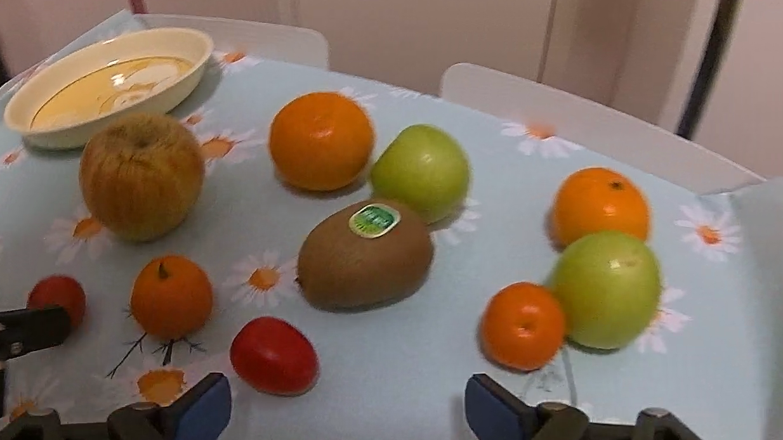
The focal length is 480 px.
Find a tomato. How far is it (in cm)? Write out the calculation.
Position in the image: (273, 355)
Opposite edges: (240, 330), (311, 387)
Apparent size = sqrt((311 - 240)**2 + (387 - 330)**2) = 91 px
Physical size ~ 3.6 cm
Depth = focal length * physical size / apparent size = 480 * 3.6 / 91 = 19.0 cm
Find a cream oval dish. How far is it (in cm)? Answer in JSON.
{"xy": [149, 70], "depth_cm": 41.1}
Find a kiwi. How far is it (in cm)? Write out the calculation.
Position in the image: (343, 267)
Opposite edges: (297, 270), (430, 238)
Apparent size = sqrt((430 - 297)**2 + (270 - 238)**2) = 137 px
Physical size ~ 6.2 cm
Depth = focal length * physical size / apparent size = 480 * 6.2 / 137 = 21.7 cm
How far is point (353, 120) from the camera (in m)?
0.26
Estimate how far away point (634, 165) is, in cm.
29.5
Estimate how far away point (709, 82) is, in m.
0.28
